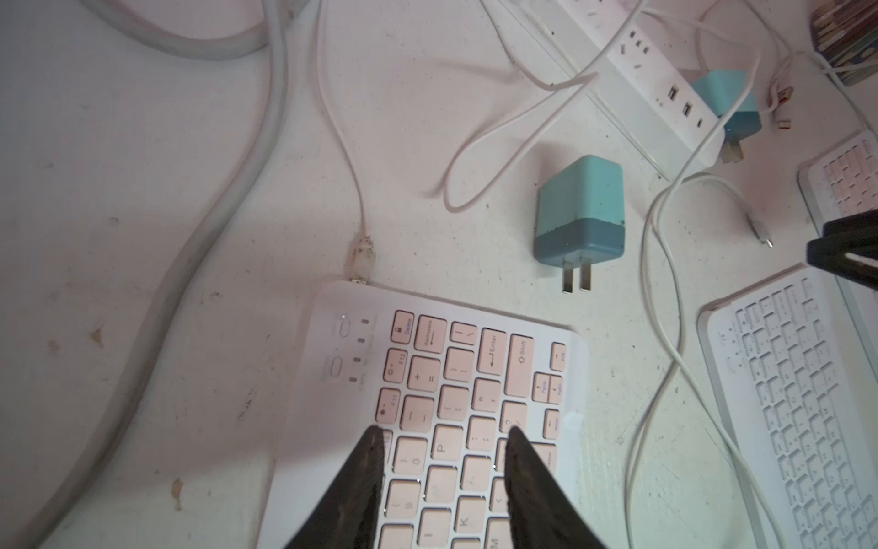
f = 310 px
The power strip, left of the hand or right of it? Right.
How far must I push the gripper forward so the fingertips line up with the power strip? 15.2 cm.
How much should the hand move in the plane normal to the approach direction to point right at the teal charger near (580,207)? 6.7 cm right / 4.7 cm up.
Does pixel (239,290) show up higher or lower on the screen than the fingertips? Higher.
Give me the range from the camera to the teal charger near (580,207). 14.7 cm.
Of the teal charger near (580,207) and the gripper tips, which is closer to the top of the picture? The teal charger near (580,207).
